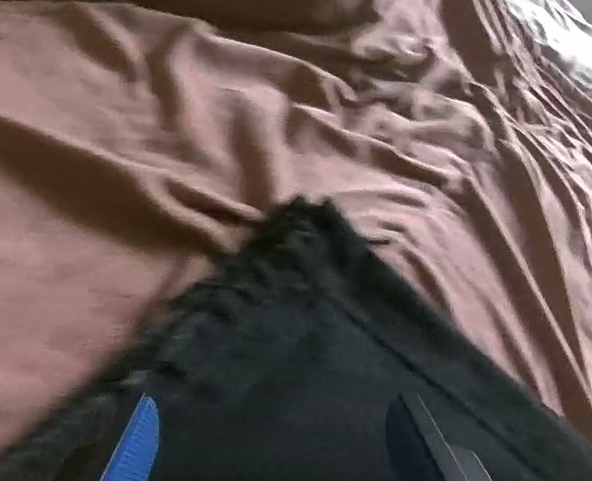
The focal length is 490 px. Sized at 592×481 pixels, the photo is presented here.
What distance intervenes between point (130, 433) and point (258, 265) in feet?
0.494

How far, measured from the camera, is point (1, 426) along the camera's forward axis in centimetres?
14.8

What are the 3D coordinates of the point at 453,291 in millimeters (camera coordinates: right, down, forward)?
(111, 35, 325)

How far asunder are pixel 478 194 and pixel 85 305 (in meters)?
0.337

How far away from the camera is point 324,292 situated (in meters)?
0.253

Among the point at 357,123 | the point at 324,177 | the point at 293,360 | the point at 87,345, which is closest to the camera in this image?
the point at 87,345

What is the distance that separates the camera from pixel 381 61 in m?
0.421

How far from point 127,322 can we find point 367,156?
0.761 feet

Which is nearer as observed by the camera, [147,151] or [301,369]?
[301,369]

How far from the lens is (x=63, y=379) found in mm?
174

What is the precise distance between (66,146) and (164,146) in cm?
6.6

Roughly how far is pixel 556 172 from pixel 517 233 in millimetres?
147

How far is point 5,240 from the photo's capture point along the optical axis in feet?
0.649

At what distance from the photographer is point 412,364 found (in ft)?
0.826

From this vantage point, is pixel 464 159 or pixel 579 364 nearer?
pixel 579 364

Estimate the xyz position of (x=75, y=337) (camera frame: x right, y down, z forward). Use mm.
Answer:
(-94, 40, 188)

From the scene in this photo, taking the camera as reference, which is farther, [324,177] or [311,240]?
[324,177]

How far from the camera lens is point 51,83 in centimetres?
27.3

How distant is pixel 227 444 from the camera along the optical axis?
7.10 inches

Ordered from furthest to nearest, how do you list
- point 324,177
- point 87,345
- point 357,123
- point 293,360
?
point 357,123, point 324,177, point 293,360, point 87,345

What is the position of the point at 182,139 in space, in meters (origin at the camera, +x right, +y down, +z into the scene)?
(-0.068, -0.062, 0.285)

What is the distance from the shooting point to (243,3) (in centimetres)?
36.9

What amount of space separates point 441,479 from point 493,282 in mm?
305
